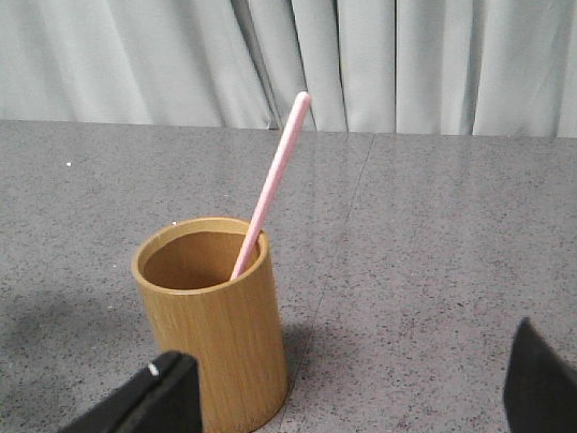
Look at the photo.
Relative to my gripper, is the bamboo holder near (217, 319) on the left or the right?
Left.
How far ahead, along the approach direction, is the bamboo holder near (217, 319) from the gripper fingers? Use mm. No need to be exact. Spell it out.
One hundred seventy-two millimetres.
